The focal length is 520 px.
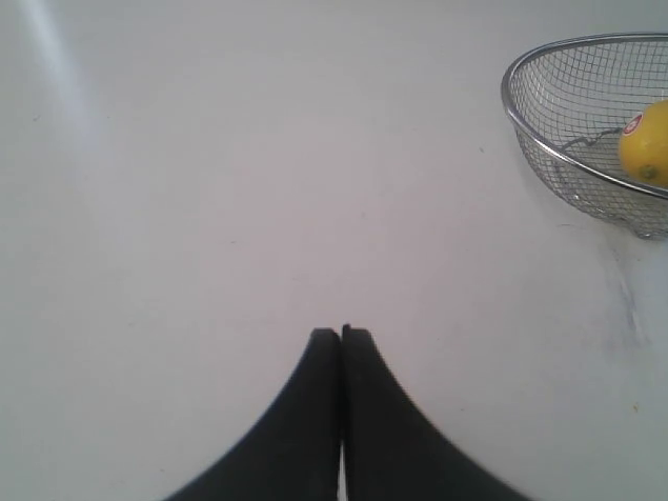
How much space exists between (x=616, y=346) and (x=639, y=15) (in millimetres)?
490

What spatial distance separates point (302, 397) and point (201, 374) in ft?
0.58

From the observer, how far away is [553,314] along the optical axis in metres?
0.29

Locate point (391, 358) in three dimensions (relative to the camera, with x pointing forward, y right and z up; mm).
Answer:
(261, 29, -54)

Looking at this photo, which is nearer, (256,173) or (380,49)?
(256,173)

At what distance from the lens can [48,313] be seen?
276 millimetres

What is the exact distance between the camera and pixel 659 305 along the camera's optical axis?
29.3 cm

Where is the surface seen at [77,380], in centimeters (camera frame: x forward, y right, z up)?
(24.8, -12.0, -6.1)

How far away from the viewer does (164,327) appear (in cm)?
27.2

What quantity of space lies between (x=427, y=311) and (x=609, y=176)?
0.12m

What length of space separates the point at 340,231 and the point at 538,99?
0.635ft

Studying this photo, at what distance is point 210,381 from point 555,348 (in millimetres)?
173

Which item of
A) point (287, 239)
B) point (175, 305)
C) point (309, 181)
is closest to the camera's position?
point (175, 305)

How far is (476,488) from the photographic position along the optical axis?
63 mm

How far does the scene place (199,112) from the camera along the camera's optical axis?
435 millimetres

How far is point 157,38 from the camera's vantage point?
539 mm

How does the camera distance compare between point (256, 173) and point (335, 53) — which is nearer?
point (256, 173)

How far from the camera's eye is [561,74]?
40.3 cm

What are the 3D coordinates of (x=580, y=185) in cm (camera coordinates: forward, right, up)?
(29.8, 14.1, 3.7)

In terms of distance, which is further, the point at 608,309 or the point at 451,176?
the point at 451,176

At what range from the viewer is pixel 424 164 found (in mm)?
386

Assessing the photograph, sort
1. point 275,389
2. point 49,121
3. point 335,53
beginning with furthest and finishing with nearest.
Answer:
point 335,53
point 49,121
point 275,389

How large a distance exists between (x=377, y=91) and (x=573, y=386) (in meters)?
0.31
